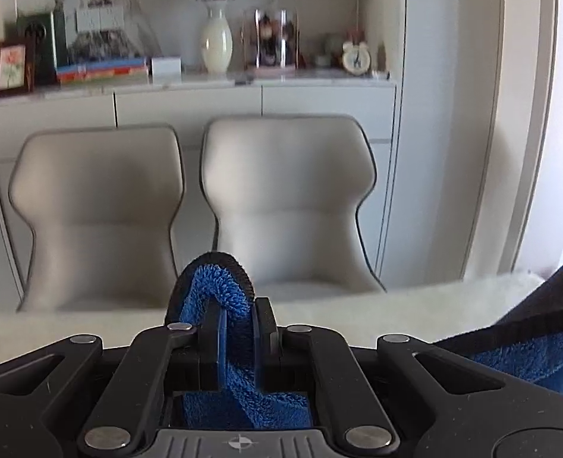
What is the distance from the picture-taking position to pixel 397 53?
1255 mm

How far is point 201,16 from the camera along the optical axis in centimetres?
139.4

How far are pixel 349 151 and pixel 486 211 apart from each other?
69.2cm

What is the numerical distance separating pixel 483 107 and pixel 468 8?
0.340m

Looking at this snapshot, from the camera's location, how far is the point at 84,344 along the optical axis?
3.60 inches

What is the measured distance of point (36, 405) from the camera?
65mm

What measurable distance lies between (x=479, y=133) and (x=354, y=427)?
155.5 cm

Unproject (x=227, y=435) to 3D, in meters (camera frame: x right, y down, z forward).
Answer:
(-0.008, 0.032, 0.063)

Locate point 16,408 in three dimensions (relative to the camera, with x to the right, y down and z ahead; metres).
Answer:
(-0.044, 0.032, 0.062)

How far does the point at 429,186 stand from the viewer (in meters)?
1.477

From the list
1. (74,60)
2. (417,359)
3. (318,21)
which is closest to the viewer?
(417,359)

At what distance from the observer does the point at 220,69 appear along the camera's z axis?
1.325m

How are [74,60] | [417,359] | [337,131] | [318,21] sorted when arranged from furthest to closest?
[318,21]
[74,60]
[337,131]
[417,359]

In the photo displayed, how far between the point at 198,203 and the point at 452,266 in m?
1.027

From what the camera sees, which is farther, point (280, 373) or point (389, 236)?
point (389, 236)

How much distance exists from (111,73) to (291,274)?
32.06 inches

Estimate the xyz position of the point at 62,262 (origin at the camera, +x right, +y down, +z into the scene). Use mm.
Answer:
(-574, 95, 1075)

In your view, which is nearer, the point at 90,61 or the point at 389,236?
the point at 90,61

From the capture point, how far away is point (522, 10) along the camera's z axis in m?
1.119

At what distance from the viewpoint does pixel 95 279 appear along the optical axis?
42.99 inches

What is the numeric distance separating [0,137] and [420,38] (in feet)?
4.304

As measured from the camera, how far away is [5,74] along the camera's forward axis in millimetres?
1105

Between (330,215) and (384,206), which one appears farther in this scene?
(384,206)
